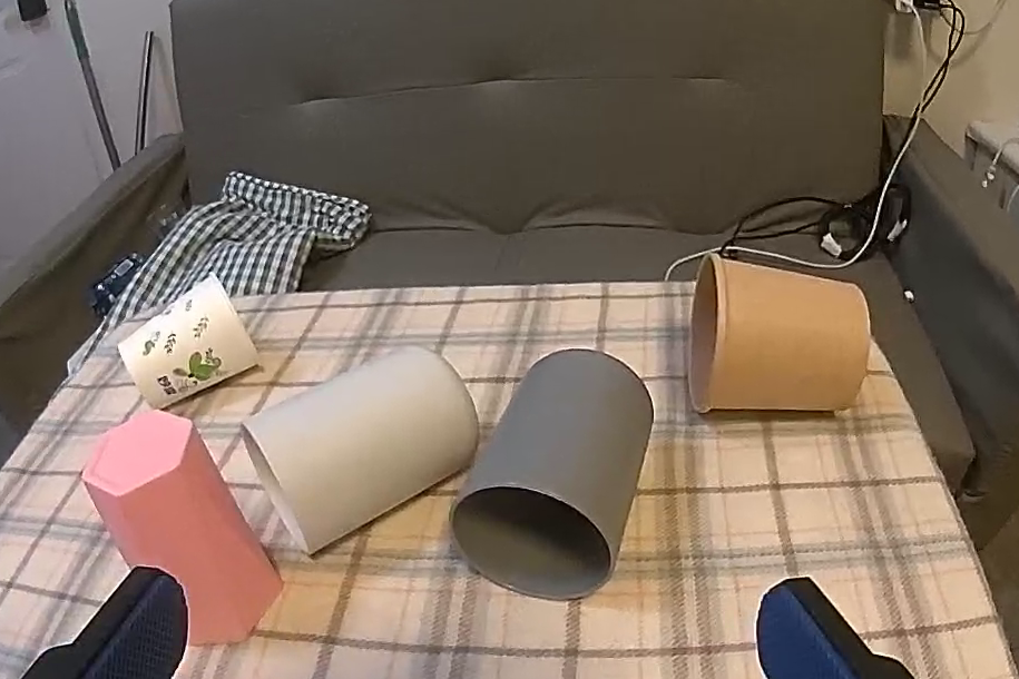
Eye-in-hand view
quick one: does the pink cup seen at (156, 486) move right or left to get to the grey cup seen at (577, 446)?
right
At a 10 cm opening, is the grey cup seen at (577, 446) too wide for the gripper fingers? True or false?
false
